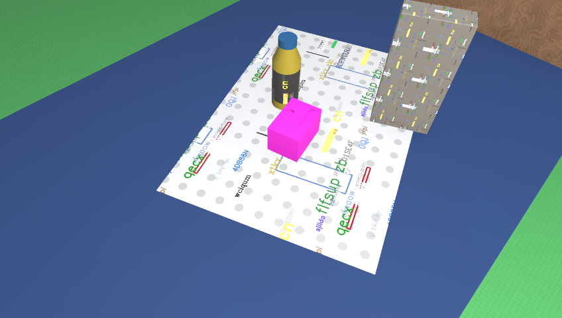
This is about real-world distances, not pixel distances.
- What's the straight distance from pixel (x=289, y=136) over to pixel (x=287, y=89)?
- ~0.11 m
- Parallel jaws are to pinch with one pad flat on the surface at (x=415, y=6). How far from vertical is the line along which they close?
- ~0 deg
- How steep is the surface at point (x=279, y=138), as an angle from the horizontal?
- ~90 deg
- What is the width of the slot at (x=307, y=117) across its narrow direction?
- ~0.01 m
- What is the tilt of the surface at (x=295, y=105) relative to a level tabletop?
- ~0 deg
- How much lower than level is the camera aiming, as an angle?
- ~51 deg
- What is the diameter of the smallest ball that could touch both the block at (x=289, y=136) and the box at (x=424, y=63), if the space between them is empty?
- ~0.09 m
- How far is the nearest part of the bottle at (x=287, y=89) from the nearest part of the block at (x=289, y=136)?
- ~0.02 m
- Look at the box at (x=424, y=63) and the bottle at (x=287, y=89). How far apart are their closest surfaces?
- ~0.13 m
